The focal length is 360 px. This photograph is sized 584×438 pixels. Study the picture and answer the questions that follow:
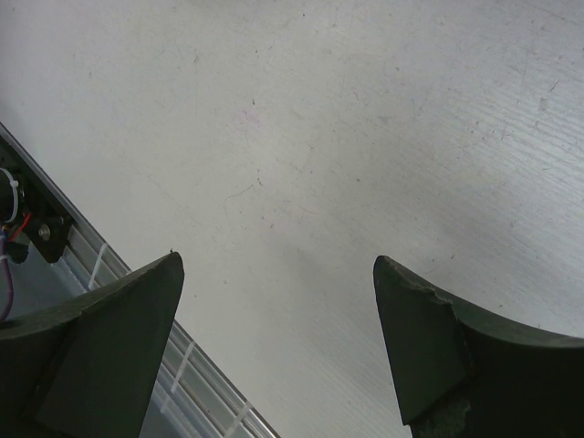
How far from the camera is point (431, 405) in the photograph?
90 millimetres

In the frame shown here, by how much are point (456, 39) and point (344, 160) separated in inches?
3.46

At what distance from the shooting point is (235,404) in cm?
29.7

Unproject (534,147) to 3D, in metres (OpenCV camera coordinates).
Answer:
(0.120, -0.038, 0.175)

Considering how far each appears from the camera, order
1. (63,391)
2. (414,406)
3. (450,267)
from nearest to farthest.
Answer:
(63,391)
(414,406)
(450,267)

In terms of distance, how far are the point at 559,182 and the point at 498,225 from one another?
0.033 meters

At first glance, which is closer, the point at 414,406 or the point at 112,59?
the point at 414,406

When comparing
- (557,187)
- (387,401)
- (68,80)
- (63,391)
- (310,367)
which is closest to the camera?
(63,391)

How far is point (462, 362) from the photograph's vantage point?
0.074 metres

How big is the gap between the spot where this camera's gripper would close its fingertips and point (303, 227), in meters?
0.099

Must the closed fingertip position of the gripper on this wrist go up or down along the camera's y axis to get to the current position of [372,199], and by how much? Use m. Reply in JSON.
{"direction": "up", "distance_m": 0.032}

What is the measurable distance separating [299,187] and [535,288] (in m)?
0.147

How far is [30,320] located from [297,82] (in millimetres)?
206

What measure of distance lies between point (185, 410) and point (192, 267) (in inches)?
5.45

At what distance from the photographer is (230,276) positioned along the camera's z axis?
28.4 centimetres

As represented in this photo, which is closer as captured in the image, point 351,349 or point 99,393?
point 99,393

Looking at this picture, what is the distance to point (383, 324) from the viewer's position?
13.6cm

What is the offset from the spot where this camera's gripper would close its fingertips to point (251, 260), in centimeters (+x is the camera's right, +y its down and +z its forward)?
(-2.5, 1.1, 12.3)

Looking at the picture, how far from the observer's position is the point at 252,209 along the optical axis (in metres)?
0.267

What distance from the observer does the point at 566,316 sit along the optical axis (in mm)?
176

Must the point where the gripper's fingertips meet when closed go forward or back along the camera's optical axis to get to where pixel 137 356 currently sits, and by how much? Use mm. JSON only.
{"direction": "back", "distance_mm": 43}

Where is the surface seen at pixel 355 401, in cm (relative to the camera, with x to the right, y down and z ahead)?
(4.3, 11.9, 24.0)

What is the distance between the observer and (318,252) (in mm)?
243

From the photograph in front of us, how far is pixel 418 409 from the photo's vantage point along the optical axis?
99mm

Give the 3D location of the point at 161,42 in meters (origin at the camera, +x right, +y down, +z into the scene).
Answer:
(-0.110, -0.153, 0.297)

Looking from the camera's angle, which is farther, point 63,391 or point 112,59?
point 112,59

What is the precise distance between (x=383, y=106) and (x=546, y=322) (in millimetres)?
145
